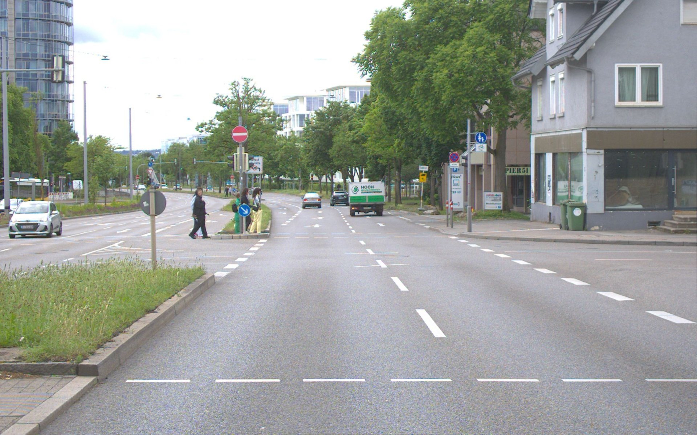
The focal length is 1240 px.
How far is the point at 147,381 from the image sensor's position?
10128mm

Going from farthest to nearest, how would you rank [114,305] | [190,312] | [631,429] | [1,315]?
1. [190,312]
2. [114,305]
3. [1,315]
4. [631,429]

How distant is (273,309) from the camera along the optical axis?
15941 mm

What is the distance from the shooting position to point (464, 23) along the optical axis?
6024cm

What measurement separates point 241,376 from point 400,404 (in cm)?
178

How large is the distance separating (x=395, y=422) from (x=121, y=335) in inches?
150

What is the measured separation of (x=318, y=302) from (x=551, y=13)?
36624 mm

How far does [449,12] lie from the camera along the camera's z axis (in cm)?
6061

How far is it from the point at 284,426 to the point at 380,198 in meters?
68.7

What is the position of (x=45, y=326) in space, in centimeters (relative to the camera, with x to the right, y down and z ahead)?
(-267, 100, 1107)

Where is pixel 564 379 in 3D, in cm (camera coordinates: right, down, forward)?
(183, 139, 1043)

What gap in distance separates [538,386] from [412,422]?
6.49ft

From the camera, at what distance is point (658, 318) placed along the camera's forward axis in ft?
50.9

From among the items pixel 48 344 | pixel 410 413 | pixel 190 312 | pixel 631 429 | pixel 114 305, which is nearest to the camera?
pixel 631 429

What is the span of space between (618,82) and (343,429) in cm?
3712

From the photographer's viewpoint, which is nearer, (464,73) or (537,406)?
(537,406)

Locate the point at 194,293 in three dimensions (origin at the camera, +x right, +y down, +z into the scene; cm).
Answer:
(-204, 107, 1672)

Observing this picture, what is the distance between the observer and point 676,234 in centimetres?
4139

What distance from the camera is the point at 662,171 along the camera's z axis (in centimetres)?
5051

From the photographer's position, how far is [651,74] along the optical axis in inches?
1717

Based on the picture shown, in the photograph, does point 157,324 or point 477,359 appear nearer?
point 477,359

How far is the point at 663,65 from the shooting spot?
143 feet

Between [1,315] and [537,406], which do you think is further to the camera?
[1,315]
